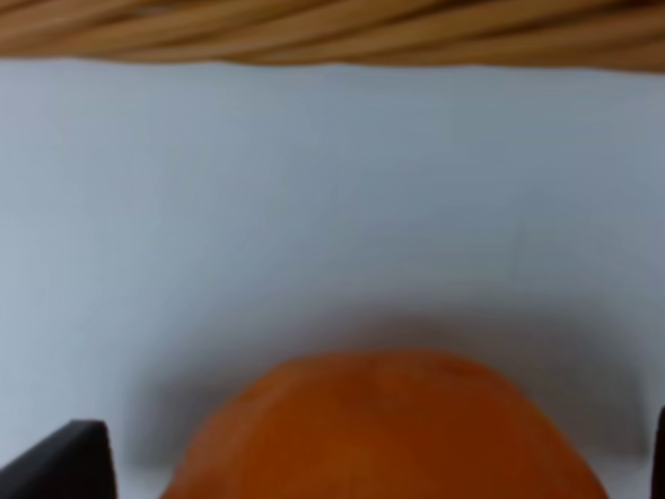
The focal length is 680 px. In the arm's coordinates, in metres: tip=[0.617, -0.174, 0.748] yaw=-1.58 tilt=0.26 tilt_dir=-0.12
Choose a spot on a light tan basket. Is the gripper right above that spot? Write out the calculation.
Light tan basket: pixel (644, 34)
Where the gripper would land: (386, 450)
Offset right in the image ≈ 0.049 m
Offset up in the image ≈ 0.072 m
Image right, in the arm's axes = (cos(yaw), sin(yaw)) = (cos(-1.58), sin(-1.58)) = (-0.009, -1.000)
Image up, in the arm's axes = (-sin(yaw), cos(yaw)) = (1.000, -0.009)
Move = offset right × image right + offset up × image up = 0.049 × (-0.009, -1.000) + 0.072 × (1.000, -0.009) = (0.072, -0.050) m
Target = tip + move = (0.617, -0.174) + (0.072, -0.050) = (0.689, -0.224) m
Distance to move = √(0.072² + (-0.050)²) = 0.088 m
Lined up (within 0.02 m)? 0.088 ≥ 0.02, so no
